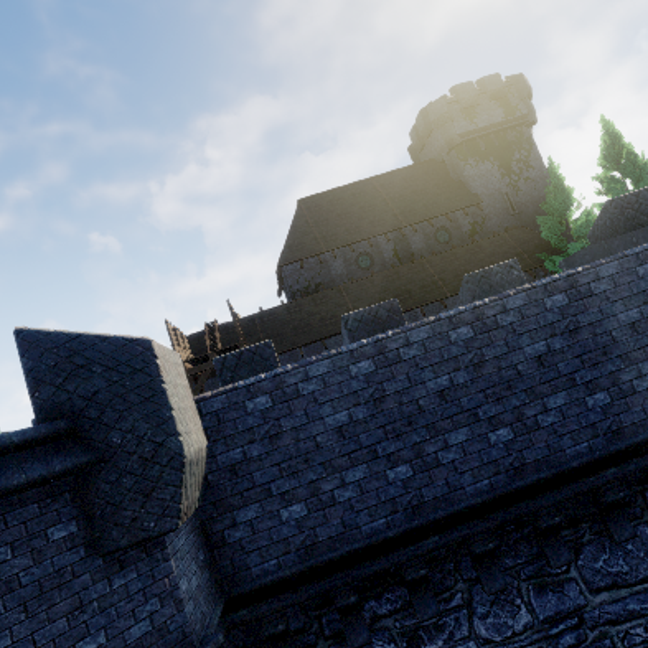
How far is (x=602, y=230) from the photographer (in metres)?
13.2

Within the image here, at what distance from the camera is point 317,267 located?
36.8 m

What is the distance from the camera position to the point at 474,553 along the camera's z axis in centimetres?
727

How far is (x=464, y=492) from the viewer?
7207 millimetres

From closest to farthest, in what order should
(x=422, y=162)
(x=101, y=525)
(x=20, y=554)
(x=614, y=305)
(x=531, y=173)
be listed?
(x=20, y=554) → (x=101, y=525) → (x=614, y=305) → (x=531, y=173) → (x=422, y=162)

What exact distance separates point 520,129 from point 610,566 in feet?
125

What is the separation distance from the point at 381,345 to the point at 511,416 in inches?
80.8

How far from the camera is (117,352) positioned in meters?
5.04

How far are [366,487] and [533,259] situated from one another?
3110 centimetres

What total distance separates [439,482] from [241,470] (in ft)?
8.77

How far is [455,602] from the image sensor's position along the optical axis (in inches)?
293

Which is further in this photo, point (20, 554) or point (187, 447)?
point (187, 447)

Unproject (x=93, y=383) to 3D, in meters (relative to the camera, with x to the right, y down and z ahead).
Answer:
(-2.20, 0.56, 4.97)

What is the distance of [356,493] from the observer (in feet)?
23.3

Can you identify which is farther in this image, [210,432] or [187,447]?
[210,432]

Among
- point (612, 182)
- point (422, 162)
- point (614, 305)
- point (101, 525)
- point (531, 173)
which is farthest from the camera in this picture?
point (422, 162)

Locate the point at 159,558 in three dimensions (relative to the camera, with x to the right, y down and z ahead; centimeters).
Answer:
(-162, 229, 514)

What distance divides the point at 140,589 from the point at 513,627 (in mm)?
5313

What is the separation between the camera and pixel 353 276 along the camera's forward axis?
1453 inches

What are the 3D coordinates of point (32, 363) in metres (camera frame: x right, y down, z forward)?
(-2.78, 0.37, 4.97)

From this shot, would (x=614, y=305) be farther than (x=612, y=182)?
No

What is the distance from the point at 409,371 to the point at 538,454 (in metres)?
2.08

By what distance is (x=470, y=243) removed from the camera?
119 ft
